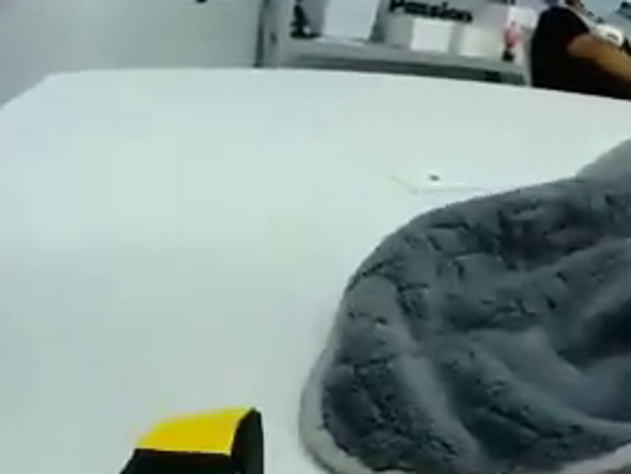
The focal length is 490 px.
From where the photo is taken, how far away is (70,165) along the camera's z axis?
38.9 cm

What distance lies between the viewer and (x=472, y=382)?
0.161 meters

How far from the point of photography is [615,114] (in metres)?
0.892

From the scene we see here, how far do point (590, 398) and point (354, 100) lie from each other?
2.008 feet

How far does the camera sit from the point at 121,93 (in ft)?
2.124

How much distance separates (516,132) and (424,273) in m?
0.473

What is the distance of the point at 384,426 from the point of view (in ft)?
0.515

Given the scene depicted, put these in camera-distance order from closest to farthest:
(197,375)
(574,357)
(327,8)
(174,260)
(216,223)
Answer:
(574,357), (197,375), (174,260), (216,223), (327,8)

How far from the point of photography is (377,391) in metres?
0.167

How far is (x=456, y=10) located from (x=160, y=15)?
1724mm

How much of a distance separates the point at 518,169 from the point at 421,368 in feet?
1.121

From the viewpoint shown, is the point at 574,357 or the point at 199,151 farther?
the point at 199,151

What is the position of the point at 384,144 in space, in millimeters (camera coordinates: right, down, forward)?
(70, -95, 496)

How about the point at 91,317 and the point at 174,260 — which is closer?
the point at 91,317

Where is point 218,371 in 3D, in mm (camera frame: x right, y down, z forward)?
(-42, 54, 195)

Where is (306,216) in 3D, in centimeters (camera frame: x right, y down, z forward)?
(-0.6, -1.4, 33.1)

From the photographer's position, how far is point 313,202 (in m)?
0.353

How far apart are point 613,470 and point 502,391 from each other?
2.11 inches

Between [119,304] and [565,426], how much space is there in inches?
7.94

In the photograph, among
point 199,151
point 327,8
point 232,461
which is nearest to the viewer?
point 232,461

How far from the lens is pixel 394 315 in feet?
0.639

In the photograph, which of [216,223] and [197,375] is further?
[216,223]

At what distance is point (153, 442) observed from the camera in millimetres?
102
